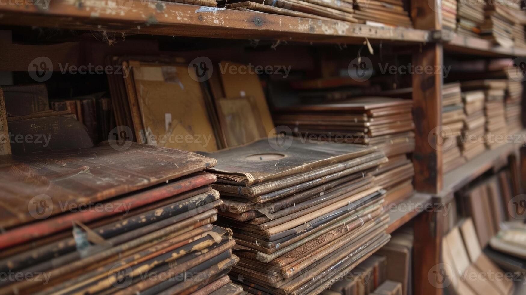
[request] How far off is the dusty record stack located at (365, 130) from whoever took this picture?
A: 26.0 inches
B: 82.4 inches
C: 46.3 inches
[reply] C
[request] For this image, determine the depth of the record center hole.
A: 23.5 inches
B: 39.0 inches
C: 64.5 inches
D: 14.2 inches
[reply] B
[request] From the camera's point of view, which is nearer: the vertical wooden beam located at (428, 118) or the spot at (201, 69)?
A: the spot at (201, 69)
B: the vertical wooden beam located at (428, 118)
[reply] A
[request] what depth is the spot at (52, 241) at
A: 11.3 inches
B: 5.2 inches
C: 2.4 inches
D: 24.5 inches
[reply] D
[request] Give an estimate of the distance between the dusty record stack located at (365, 130) and the vertical wooden beam located at (428, 118).
A: 3.5 inches
B: 6.1 inches
C: 2.0 inches
D: 10.7 inches
[reply] D
[request] camera to the spot at (78, 7) distance pls
A: 2.8 inches
B: 25.5 inches
C: 5.9 inches
D: 12.2 inches
[reply] B
